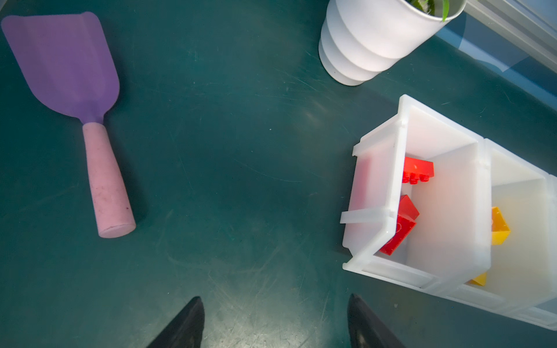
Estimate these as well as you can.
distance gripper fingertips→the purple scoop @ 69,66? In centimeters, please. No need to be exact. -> 27 cm
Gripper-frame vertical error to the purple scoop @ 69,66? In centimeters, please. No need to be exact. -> up by 10 cm
